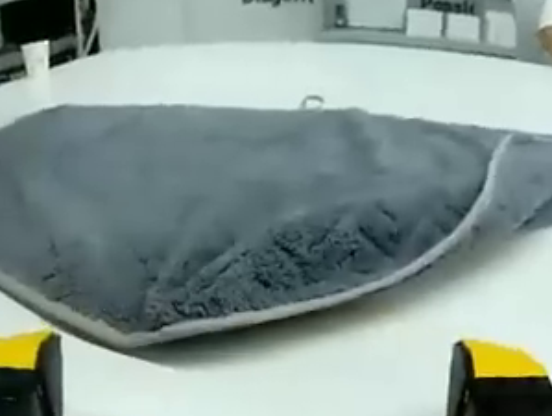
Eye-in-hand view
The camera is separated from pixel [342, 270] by 6.5 inches.
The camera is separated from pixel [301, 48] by 38.3 inches.
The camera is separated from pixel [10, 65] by 74.0 inches.
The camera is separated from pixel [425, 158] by 11.7 inches.
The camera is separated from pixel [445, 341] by 6.0 inches.
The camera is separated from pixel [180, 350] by 5.9 inches.
